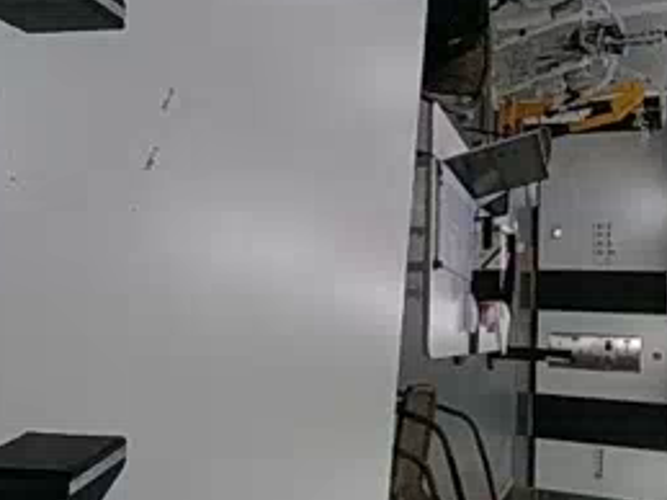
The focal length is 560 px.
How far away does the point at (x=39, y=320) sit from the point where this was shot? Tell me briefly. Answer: It's about 9.9 inches away.
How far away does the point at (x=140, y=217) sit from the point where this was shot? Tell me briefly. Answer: It's about 11.9 inches away.
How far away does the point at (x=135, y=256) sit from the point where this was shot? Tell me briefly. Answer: It's about 11.8 inches away.
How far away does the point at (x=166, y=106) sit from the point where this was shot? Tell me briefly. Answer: It's about 12.5 inches away.
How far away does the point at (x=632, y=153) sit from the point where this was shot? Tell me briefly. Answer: It's about 277.6 inches away.
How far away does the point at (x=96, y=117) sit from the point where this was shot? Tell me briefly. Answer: It's about 10.8 inches away.
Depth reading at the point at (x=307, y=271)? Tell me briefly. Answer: About 18.8 inches from the camera.
